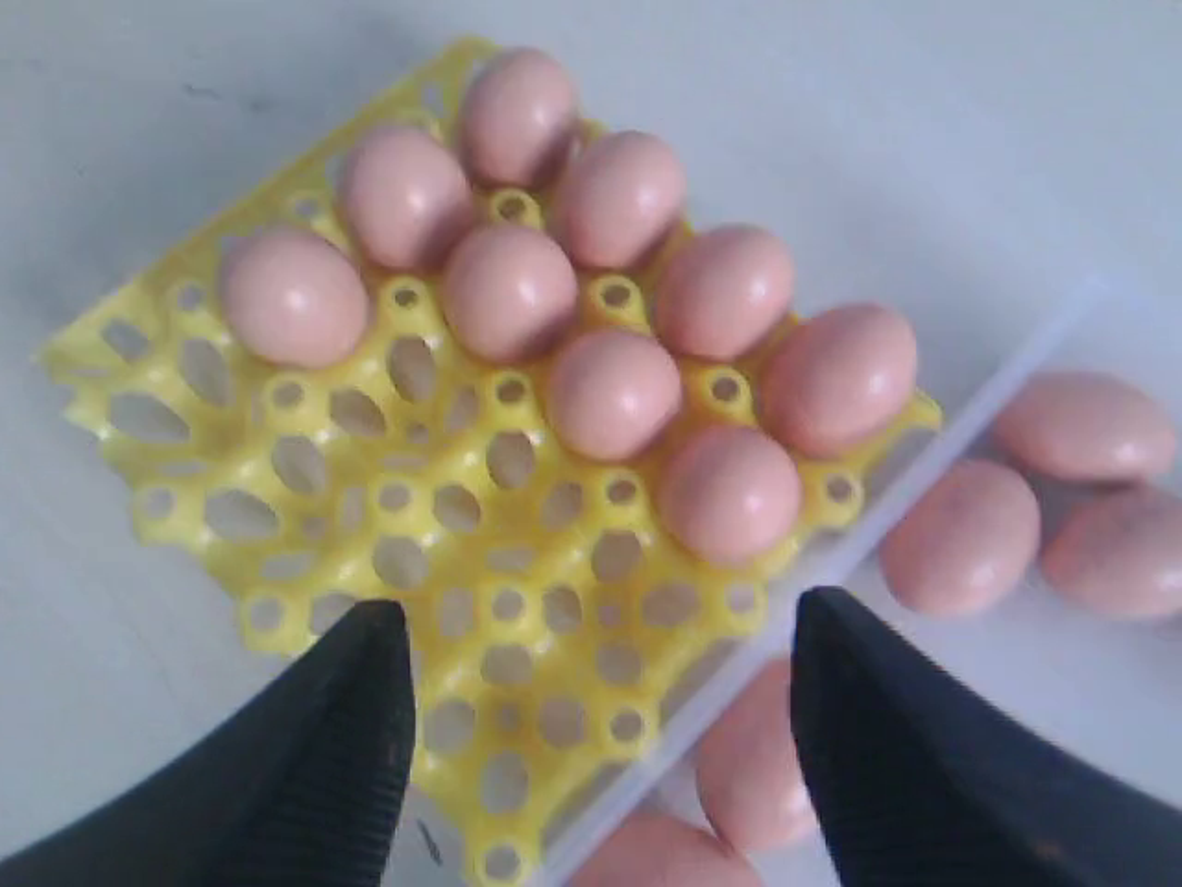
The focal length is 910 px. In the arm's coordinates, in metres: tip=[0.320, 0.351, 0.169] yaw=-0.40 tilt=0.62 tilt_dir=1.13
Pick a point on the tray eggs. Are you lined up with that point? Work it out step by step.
Tray eggs: at (610, 392)
Spot straight below the gripper: (565, 658)
Gap right in the image ≈ 0.011 m
Gap up in the image ≈ 0.074 m
Image right, in the arm's axes = (cos(yaw), sin(yaw)) = (cos(-0.40), sin(-0.40)) = (0.921, -0.389)
Image up, in the arm's axes = (-sin(yaw), cos(yaw)) = (0.389, 0.921)
Move = gap right × image right + gap up × image up = 0.011 × (0.921, -0.389) + 0.074 × (0.389, 0.921) = (0.039, 0.064) m
Goal = tip + move = (0.320, 0.351) + (0.039, 0.064) = (0.359, 0.415) m
Distance to move = √(0.039² + 0.064²) = 0.075 m
Lined up (within 0.02 m)? 0.075 ≥ 0.02, so no
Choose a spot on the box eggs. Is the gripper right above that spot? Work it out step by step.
Box eggs: at (961, 536)
Spot straight below the gripper: (565, 658)
Gap right in the image ≈ 0.120 m
Gap up in the image ≈ 0.038 m
Image right, in the arm's axes = (cos(yaw), sin(yaw)) = (cos(-0.40), sin(-0.40)) = (0.921, -0.389)
Image up, in the arm's axes = (-sin(yaw), cos(yaw)) = (0.389, 0.921)
Move = gap right × image right + gap up × image up = 0.120 × (0.921, -0.389) + 0.038 × (0.389, 0.921) = (0.125, -0.012) m
Goal = tip + move = (0.320, 0.351) + (0.125, -0.012) = (0.445, 0.339) m
Distance to move = √(0.125² + (-0.012)²) = 0.126 m
Lined up (within 0.02 m)? 0.126 ≥ 0.02, so no
